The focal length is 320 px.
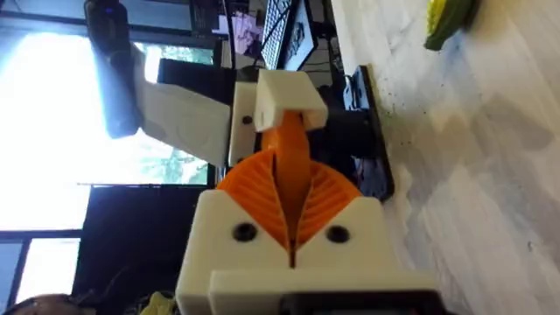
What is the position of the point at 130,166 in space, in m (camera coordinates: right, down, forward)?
(-1.200, 0.105, 2.513)

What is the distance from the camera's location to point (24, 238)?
206.0cm

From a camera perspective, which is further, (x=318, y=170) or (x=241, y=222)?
(x=318, y=170)

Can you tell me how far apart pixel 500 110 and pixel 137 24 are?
10.866 feet

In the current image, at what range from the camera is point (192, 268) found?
4.96 inches

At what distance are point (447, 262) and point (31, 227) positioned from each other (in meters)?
2.619

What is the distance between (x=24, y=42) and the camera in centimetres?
284.7

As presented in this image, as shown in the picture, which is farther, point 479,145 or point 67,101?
point 67,101

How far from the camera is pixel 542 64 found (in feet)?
0.676

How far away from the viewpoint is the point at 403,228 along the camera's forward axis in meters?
0.353

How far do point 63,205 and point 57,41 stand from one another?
64.28 inches

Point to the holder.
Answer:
(289, 100)

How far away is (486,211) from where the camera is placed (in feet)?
0.795

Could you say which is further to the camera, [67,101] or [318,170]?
[67,101]

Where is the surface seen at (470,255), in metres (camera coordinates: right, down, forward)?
(0.149, 0.082, 0.257)

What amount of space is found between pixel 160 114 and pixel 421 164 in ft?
0.839

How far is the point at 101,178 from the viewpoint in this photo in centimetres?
241.9

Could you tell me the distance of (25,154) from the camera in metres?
2.362
